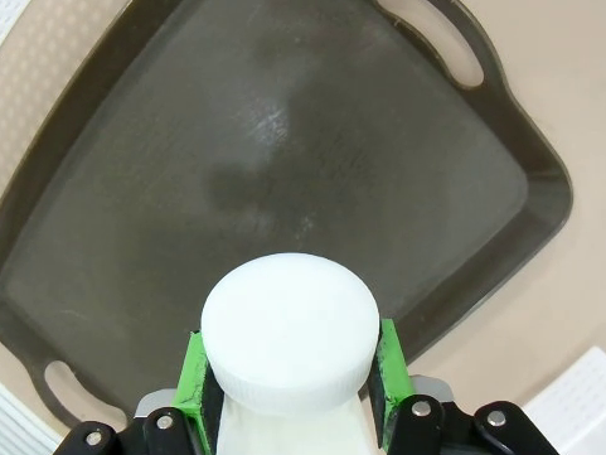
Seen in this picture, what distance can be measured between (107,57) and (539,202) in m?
0.289

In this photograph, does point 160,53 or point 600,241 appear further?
point 600,241

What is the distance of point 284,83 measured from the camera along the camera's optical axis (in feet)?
0.884

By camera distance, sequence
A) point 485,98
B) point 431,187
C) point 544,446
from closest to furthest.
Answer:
point 544,446 → point 485,98 → point 431,187

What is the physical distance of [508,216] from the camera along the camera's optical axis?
0.285 metres

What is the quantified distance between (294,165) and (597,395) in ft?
0.894

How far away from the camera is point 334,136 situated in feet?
0.910

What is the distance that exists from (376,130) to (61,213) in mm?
227

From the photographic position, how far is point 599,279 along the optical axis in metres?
0.298

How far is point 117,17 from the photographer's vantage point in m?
0.240

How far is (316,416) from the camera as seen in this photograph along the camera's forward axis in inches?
4.96

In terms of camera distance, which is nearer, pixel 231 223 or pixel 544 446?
pixel 544 446

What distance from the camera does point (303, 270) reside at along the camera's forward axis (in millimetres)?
136

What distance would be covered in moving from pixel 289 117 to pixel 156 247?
0.413 ft

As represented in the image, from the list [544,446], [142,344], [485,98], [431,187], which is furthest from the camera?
[142,344]

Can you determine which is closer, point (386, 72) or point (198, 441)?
point (198, 441)

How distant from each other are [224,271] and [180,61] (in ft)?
0.466

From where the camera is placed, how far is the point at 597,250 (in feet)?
0.957

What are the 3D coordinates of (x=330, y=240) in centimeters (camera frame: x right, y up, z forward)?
(1.8, -0.8, 29.6)

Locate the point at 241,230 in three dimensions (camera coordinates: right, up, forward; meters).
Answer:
(-0.040, -0.002, 0.298)

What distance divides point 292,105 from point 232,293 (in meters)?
0.171

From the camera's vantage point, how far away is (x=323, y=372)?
11.8 cm

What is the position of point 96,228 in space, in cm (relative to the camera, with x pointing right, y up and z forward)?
(-14.7, 0.0, 30.4)
